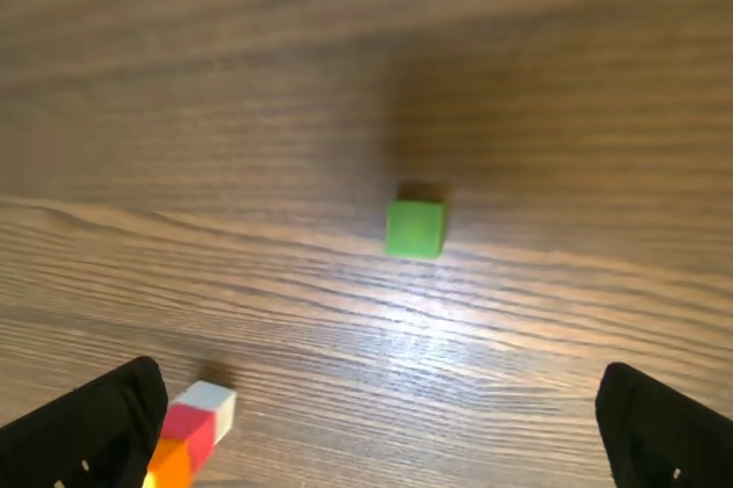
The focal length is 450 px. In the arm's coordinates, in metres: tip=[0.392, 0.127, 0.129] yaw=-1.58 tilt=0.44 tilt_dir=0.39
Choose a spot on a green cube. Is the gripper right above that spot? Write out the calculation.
Green cube: at (416, 227)
Where the gripper would land: (429, 280)
Error right in the picture ≈ -0.005 m
Error up in the picture ≈ 0.030 m
Picture right, in the arm's axes = (cos(yaw), sin(yaw)) = (cos(-1.58), sin(-1.58)) = (-0.009, -1.000)
Picture up, in the arm's axes = (-sin(yaw), cos(yaw)) = (1.000, -0.009)
Move = error right × picture right + error up × picture up = -0.005 × (-0.009, -1.000) + 0.030 × (1.000, -0.009) = (0.030, 0.005) m
Target = tip + move = (0.392, 0.127) + (0.030, 0.005) = (0.422, 0.132) m
Length of the move = √(0.030² + 0.005²) = 0.030 m
Lined up (within 0.02 m)? 0.030 ≥ 0.02, so no
